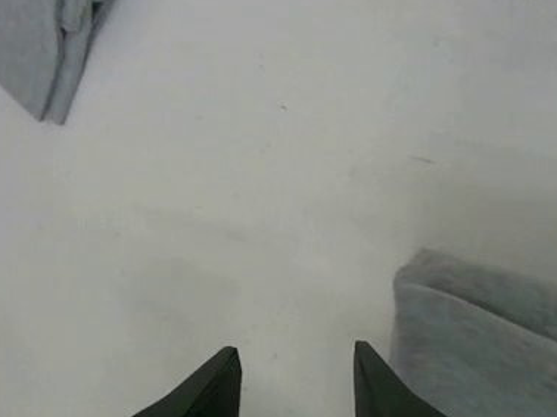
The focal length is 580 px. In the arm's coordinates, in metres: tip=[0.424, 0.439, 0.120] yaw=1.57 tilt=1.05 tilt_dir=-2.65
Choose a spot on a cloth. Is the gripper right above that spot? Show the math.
Cloth: at (36, 5)
Spot straight below the gripper: (422, 336)
Error right in the image: about -0.237 m
Error up in the image: about 0.183 m
Image right, in the arm's axes = (cos(yaw), sin(yaw)) = (cos(1.57), sin(1.57)) = (0.001, 1.000)
Image up, in the arm's axes = (-sin(yaw), cos(yaw)) = (-1.000, 0.001)
Move = error right * image right + error up * image up = -0.237 * (0.001, 1.000) + 0.183 * (-1.000, 0.001) = (-0.183, -0.237) m
Target = tip + move = (0.424, 0.439) + (-0.183, -0.237) = (0.241, 0.202) m
Length of the move = sqrt((-0.183)^2 + (-0.237)^2) = 0.299 m
Lined up (within 0.02 m)? 0.299 >= 0.02, so no
